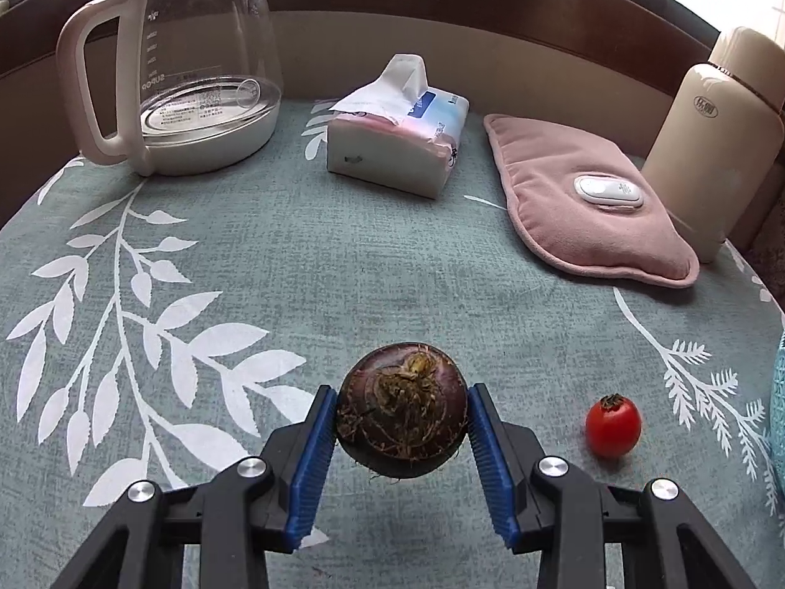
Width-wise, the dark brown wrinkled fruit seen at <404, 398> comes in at 3.8 centimetres.
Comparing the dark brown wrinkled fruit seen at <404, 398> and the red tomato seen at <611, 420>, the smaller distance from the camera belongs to the dark brown wrinkled fruit.
